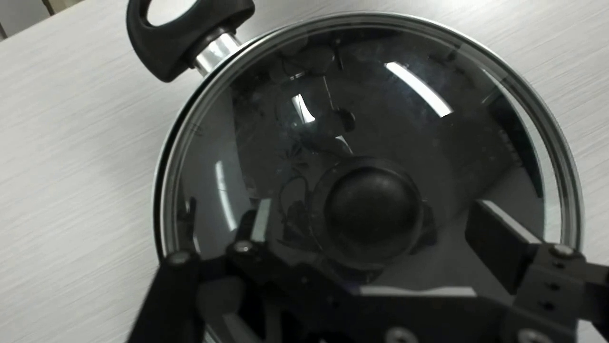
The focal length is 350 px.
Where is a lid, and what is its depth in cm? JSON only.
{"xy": [367, 174], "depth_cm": 16.7}
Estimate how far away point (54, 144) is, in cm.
30.9
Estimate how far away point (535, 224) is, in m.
0.21
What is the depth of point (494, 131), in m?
0.22
